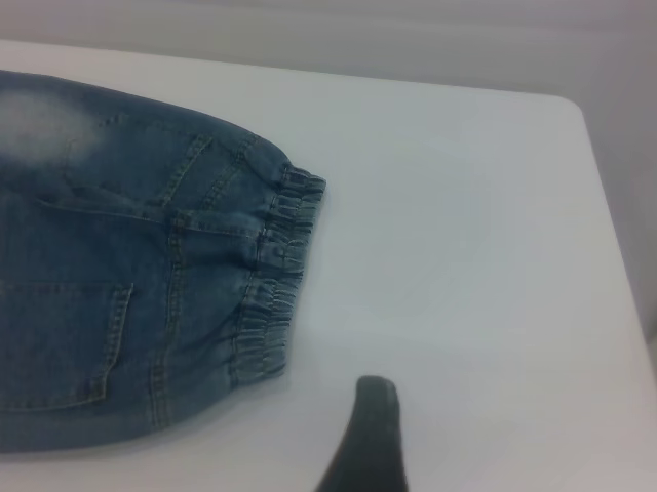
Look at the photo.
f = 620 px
Checking the surface at [149, 165] against the surface at [72, 440], the one with less depth is the surface at [72, 440].
Going straight from the surface at [154, 208] to the surface at [600, 222] covers 42.1 centimeters.
In camera coordinates, the surface at [303, 44] has a depth of 80.9 centimeters.
Looking through the camera, the surface at [600, 222] is about 61.2 centimeters away.
The 3D distance between the surface at [149, 165] and the surface at [477, 294] comes to 32.2 centimeters.
Measured from the camera, the farther of the surface at [60, 55] and the surface at [154, 208] is the surface at [60, 55].
The distance from the camera to the surface at [477, 294] is 54.8 centimeters.
